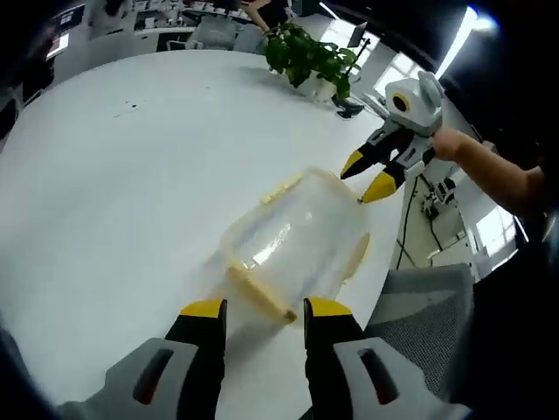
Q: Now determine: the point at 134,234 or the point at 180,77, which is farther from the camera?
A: the point at 180,77
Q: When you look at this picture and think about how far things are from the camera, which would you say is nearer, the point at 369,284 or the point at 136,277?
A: the point at 136,277
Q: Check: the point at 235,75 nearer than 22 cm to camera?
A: no
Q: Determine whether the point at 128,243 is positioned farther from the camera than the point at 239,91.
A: no
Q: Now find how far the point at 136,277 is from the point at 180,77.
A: ~53.4 cm
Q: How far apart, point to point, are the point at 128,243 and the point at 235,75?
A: ~60.2 cm
